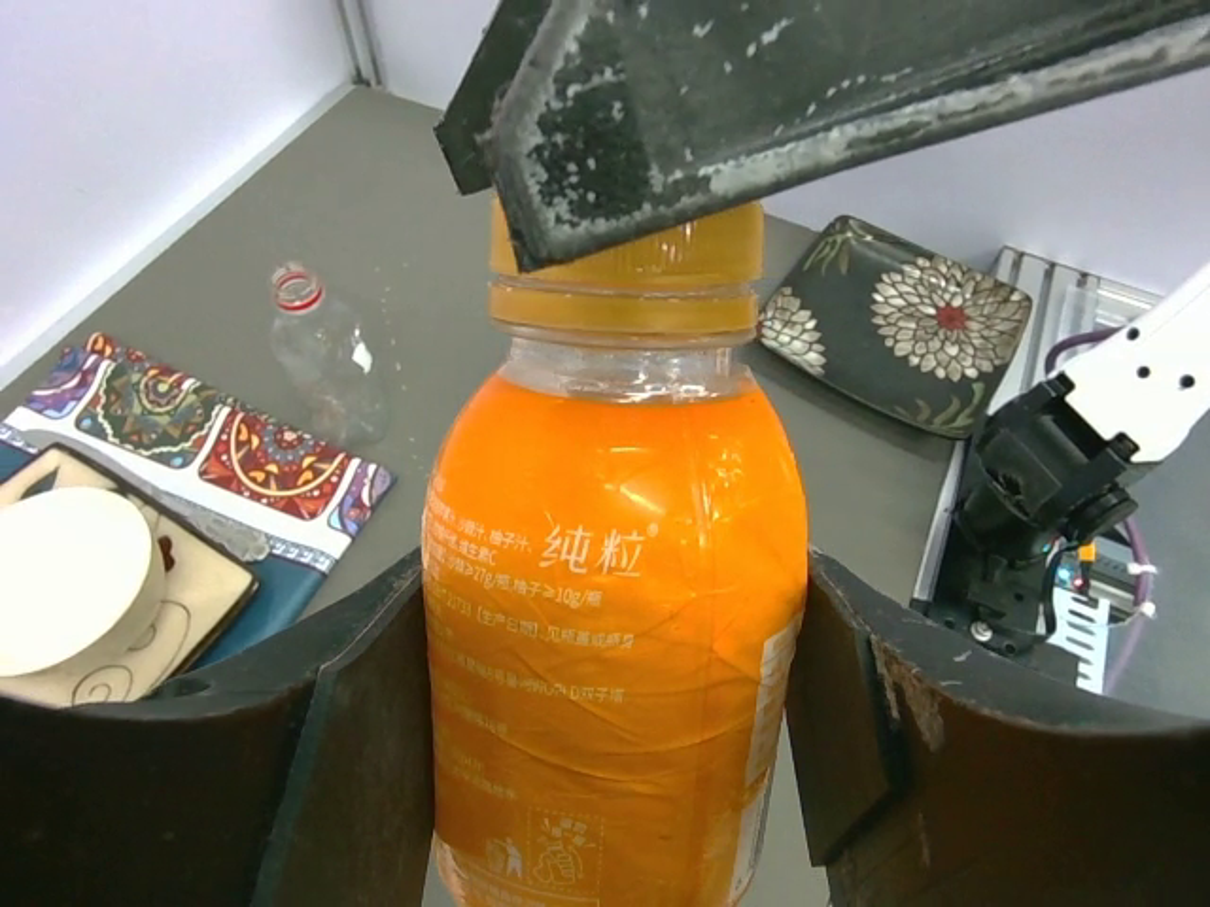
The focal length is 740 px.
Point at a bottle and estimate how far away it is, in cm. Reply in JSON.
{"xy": [615, 509], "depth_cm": 9.3}
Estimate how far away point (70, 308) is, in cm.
63.6
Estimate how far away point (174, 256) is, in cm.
66.7
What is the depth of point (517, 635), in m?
0.096
